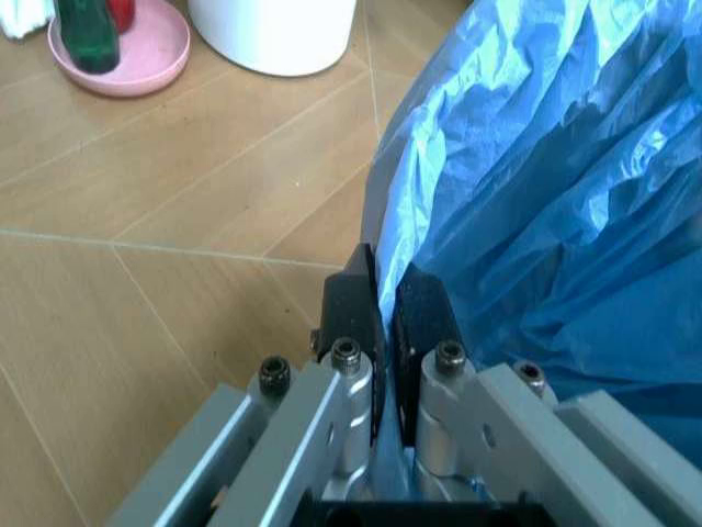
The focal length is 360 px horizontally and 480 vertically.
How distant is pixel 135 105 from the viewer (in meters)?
0.597

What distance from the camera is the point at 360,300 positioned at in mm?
102

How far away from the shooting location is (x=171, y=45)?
2.160 feet

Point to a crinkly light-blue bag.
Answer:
[547, 199]

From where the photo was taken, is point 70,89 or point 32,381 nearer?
point 32,381

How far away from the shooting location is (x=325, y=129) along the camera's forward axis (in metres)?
0.680

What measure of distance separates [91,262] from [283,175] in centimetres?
29.1

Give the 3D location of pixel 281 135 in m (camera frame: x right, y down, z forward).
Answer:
(-0.123, -0.176, 0.645)

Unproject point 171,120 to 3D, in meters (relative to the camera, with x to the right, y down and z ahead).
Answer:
(-0.302, -0.184, 0.601)

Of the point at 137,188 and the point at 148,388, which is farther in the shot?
the point at 137,188

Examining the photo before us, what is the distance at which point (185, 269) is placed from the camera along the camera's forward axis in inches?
19.52

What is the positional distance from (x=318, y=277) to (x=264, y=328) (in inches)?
3.95

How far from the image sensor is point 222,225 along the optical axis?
21.21 inches

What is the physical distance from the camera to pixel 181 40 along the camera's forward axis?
0.662 meters

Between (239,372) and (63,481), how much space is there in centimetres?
19.2

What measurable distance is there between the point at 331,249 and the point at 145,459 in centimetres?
31.9

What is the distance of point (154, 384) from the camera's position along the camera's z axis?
42.5 centimetres

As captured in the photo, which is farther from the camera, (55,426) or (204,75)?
(204,75)
